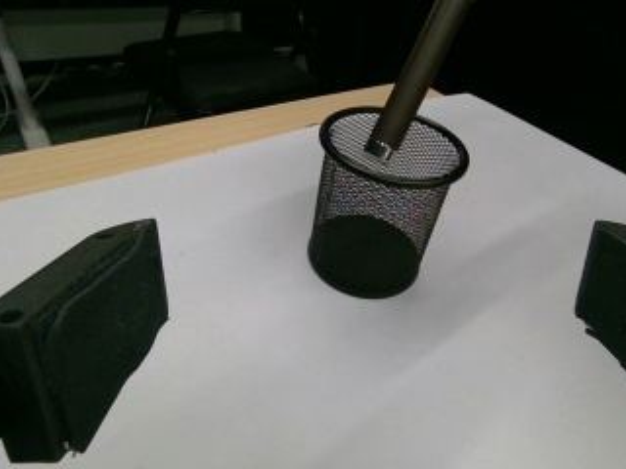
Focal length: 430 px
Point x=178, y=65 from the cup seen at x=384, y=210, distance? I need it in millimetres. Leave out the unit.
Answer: 966
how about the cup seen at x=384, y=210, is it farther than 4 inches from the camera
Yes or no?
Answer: yes
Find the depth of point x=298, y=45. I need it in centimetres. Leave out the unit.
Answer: 122.9
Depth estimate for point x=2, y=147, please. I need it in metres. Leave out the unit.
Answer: 1.454
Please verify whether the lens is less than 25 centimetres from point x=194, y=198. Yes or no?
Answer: no
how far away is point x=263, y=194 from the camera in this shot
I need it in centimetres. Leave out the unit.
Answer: 35.8
